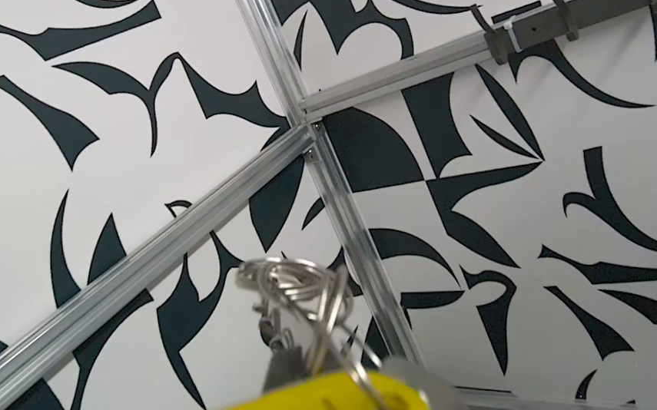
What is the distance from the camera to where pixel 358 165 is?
790mm

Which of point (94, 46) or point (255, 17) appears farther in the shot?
point (255, 17)

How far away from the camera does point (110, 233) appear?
0.548 m

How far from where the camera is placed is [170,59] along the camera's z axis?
24.46 inches

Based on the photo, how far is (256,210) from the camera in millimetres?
713

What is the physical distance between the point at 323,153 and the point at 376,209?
4.49 inches

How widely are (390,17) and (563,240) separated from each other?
34.0 centimetres

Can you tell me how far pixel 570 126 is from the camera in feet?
1.987

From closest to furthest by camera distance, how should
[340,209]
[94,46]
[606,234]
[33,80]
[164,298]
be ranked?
[33,80] → [94,46] → [164,298] → [606,234] → [340,209]

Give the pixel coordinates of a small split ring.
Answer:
(373, 395)

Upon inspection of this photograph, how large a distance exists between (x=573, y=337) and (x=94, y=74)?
26.64 inches

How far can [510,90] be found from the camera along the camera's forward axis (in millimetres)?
618

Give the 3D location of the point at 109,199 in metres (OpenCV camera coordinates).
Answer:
(-0.235, -0.009, 0.550)

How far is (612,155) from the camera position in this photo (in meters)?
0.599

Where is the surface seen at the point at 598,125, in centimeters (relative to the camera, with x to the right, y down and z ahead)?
(30.1, -8.8, 59.0)

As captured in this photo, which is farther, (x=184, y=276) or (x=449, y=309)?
(x=449, y=309)

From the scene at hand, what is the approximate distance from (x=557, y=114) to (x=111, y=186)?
51.0cm

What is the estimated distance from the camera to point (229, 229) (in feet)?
2.217
